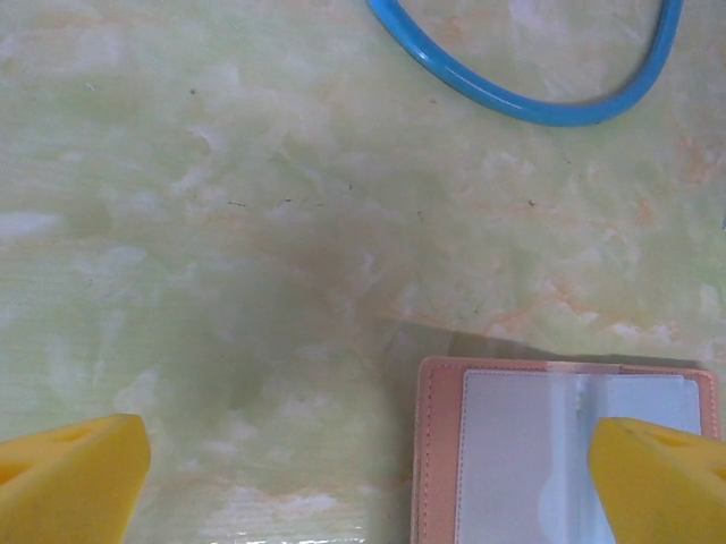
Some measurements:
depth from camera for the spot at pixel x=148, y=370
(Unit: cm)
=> Close to 13.3 cm.
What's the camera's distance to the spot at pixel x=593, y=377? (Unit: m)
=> I'd say 0.178 m.
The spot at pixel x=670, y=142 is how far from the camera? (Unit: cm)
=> Its depth is about 22.1 cm.
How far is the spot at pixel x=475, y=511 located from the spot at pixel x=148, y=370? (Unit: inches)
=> Best guess: 4.8 in.
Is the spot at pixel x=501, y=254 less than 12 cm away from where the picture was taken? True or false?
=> false
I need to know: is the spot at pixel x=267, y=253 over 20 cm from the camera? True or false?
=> false
